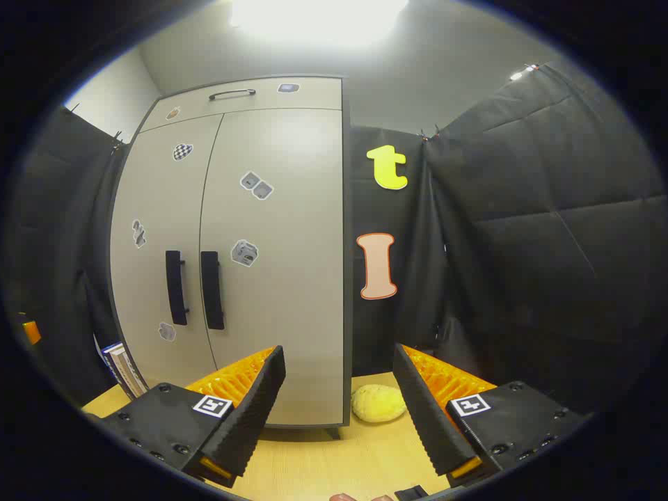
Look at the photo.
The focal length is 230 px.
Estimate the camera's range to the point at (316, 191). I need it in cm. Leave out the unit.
36.4

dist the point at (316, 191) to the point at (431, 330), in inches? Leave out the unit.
35.8

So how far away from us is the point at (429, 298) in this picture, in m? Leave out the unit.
0.932

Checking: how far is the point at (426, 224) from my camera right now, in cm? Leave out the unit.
98.5

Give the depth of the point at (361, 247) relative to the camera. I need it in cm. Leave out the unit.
91.5

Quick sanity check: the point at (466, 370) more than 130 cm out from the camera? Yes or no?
no

